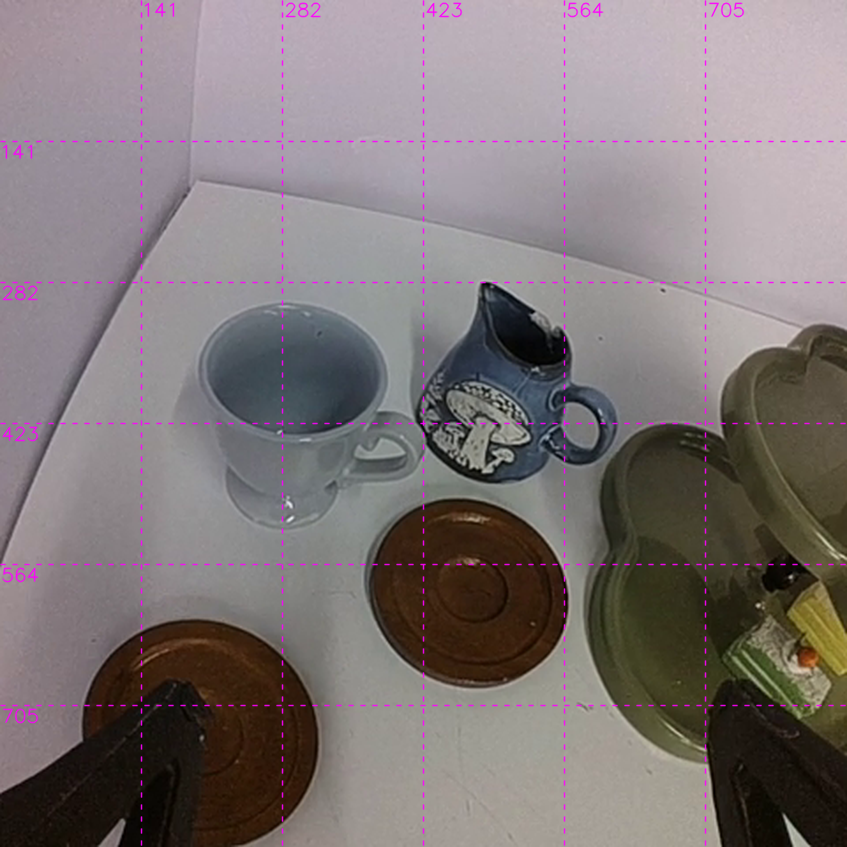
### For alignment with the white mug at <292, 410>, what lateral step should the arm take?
left: 9.2 centimetres

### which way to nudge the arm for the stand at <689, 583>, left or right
right

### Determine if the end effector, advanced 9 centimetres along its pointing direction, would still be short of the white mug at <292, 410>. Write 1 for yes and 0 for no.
1

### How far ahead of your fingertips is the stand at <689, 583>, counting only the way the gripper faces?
approximately 21.9 centimetres

